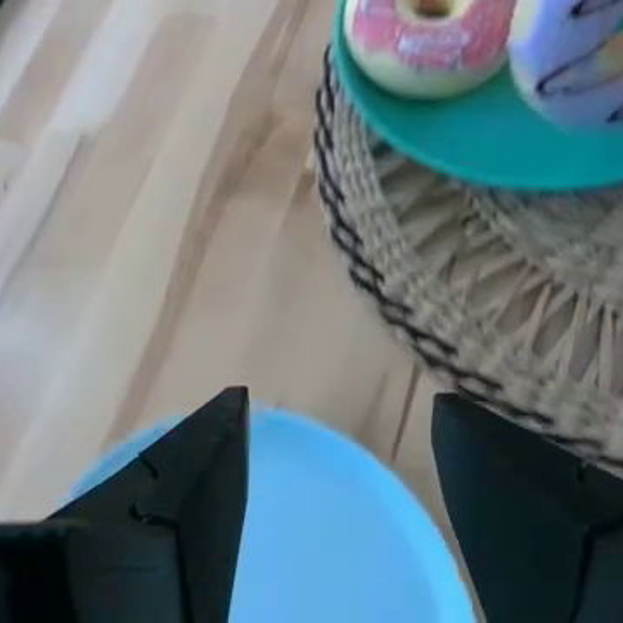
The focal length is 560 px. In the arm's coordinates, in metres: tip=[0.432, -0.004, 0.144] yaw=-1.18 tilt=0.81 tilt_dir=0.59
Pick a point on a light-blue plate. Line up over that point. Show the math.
Light-blue plate: pixel (310, 545)
Spot straight below the gripper: (389, 503)
Offset right in the image ≈ -0.033 m
Offset up in the image ≈ -0.015 m
Image right, in the arm's axes = (cos(yaw), sin(yaw)) = (cos(-1.18), sin(-1.18)) = (0.381, -0.925)
Image up, in the arm's axes = (-sin(yaw), cos(yaw)) = (0.925, 0.381)
Move = offset right · image right + offset up · image up = -0.033 · (0.381, -0.925) + (-0.015) · (0.925, 0.381) = (-0.026, 0.025) m
Goal = tip + move = (0.432, -0.004) + (-0.026, 0.025) = (0.406, 0.021) m
Length of the move = √((-0.026)² + 0.025²) = 0.036 m
Lined up already (within 0.02 m)? 0.036 ≥ 0.02, so no
